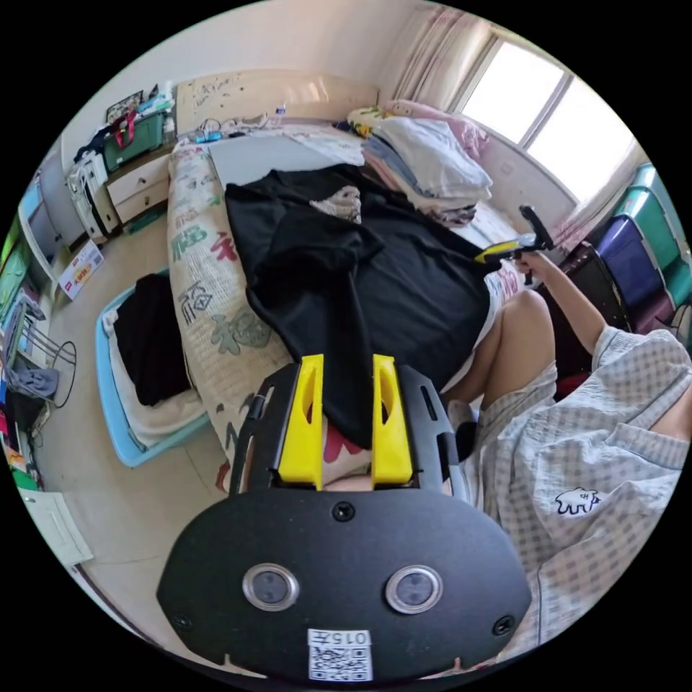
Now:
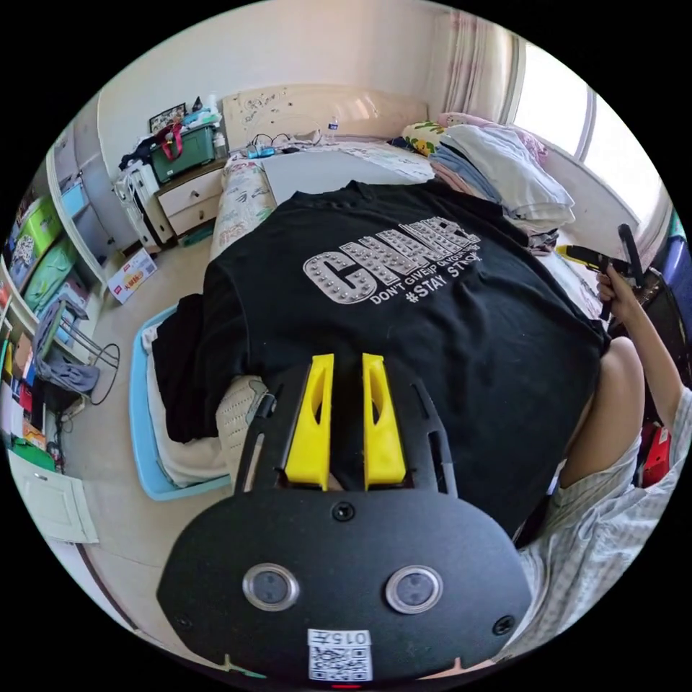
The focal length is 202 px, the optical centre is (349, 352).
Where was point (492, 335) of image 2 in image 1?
[380, 278]
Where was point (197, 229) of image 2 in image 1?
[142, 215]
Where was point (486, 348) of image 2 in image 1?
[374, 285]
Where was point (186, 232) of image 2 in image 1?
[131, 219]
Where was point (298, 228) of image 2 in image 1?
[242, 211]
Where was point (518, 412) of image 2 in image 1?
[399, 325]
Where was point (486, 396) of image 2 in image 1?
[371, 313]
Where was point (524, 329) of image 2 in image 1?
[411, 275]
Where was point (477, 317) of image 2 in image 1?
[369, 267]
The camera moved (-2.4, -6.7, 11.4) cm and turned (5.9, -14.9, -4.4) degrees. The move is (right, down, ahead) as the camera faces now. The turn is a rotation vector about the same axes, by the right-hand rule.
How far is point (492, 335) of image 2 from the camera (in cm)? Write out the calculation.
In image 1: (380, 278)
Lens distortion: too large to triangulate
Depth by eye: about 20.9 cm
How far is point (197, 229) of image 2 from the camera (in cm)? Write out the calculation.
In image 1: (142, 215)
Lens distortion: too large to triangulate
Depth by eye: about 107.1 cm
